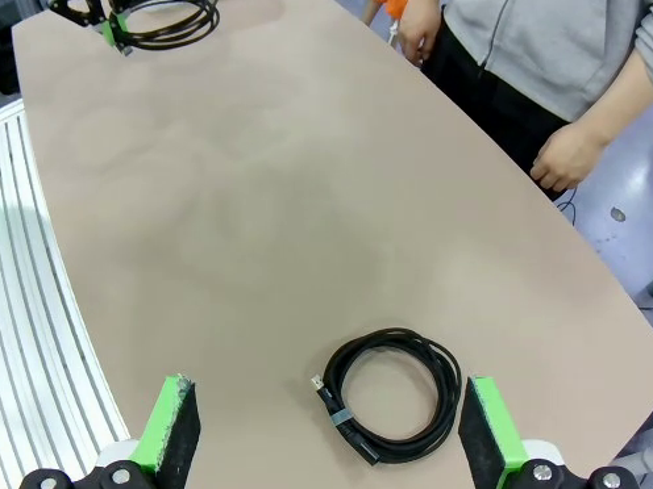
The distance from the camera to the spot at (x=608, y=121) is 61.2 centimetres.
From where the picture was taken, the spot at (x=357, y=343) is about 46.2 centimetres away.
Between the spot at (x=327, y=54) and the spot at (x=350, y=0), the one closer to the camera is the spot at (x=327, y=54).
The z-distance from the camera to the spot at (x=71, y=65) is 69.8 centimetres.
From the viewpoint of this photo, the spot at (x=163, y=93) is 66.3 centimetres away.
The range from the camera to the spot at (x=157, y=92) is 66.4 centimetres.
